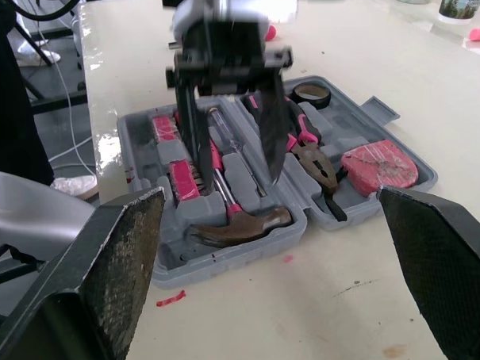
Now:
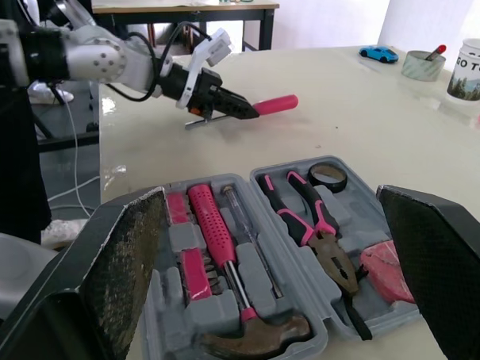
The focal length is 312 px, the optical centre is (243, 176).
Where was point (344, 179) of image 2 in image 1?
[328, 95]
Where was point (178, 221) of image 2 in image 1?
[165, 139]
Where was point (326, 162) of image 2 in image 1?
[310, 81]
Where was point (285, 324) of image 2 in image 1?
[268, 215]
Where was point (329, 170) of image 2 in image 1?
[314, 89]
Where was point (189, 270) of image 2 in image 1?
[178, 177]
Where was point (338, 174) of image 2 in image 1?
[322, 92]
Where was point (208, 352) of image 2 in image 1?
[199, 242]
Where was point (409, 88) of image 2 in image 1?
[401, 12]
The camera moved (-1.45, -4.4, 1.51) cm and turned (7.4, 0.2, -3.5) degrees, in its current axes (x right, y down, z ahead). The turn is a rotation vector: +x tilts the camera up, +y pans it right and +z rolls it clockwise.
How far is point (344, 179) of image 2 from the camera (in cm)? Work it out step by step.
Match in image 1: (328, 95)
Lens distortion: small
With the camera's turn undone = (328, 95) rotated by (-7.4, -0.2, 3.5) degrees = (328, 142)
Disparity in y = 142 - 179 = -37 px
Pixels from centre = 142 - 176 = -34 px
Depth = (focal length * move down - pixels from centre * move ahead) / disparity = (312 * (-4.4) - (-34) * 1.51) / (-37) = (-1372.8 - (-51.34)) / (-37) = -1321.46 / (-37) = 35.7 cm
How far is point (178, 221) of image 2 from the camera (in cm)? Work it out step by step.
Match in image 1: (165, 139)
Lens distortion: small
With the camera's turn undone = (165, 139) rotated by (-7.4, -0.2, 3.5) degrees = (166, 175)
Disparity in y = 175 - 221 = -46 px
Pixels from centre = 175 - 176 = -1 px
Depth = (focal length * move down - pixels from centre * move ahead) / disparity = (312 * (-4.4) - (-1) * 1.51) / (-46) = (-1372.8 - (-1.51)) / (-46) = -1371.29 / (-46) = 29.8 cm
